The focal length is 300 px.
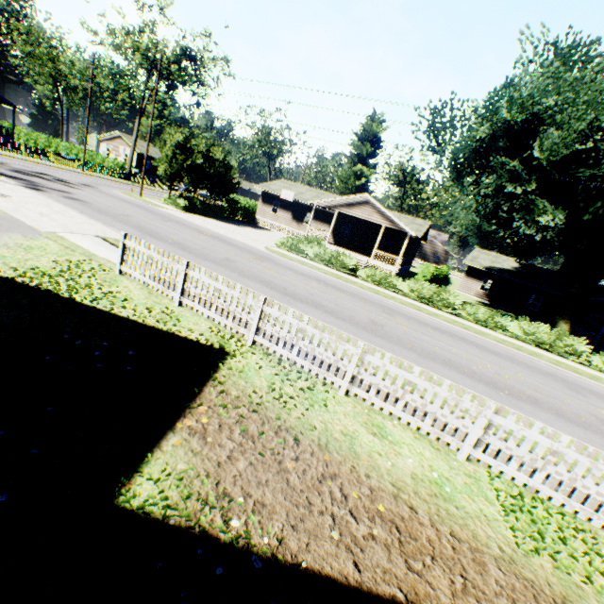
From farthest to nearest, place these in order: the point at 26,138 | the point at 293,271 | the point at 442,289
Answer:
the point at 26,138, the point at 442,289, the point at 293,271

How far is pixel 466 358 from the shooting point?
474 inches

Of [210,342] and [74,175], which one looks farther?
[74,175]

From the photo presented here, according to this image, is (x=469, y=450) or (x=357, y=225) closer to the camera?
(x=469, y=450)

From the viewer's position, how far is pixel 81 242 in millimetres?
10672

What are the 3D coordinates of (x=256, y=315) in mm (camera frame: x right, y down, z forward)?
(-1093, 327, 7215)

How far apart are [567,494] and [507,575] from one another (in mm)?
2892

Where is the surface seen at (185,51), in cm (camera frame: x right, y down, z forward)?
(-1387, -2982, 3594)

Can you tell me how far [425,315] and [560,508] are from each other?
500 inches

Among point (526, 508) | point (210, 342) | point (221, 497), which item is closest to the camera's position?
point (221, 497)

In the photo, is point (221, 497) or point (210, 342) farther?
point (210, 342)

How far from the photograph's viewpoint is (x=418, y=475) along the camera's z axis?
498cm

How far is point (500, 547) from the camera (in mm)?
4133

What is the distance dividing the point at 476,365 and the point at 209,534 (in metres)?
11.3

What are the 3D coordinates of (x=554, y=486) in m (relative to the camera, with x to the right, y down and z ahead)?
(4.34, 3.17, 5.19)

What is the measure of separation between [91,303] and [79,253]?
390cm

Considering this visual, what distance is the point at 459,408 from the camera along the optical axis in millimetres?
5668

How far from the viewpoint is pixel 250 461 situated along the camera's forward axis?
4219mm

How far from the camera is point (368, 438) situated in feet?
18.0

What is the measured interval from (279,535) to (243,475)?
2.81 feet

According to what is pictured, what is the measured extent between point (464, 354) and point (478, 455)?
772 cm

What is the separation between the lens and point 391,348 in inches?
410

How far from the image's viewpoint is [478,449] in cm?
562
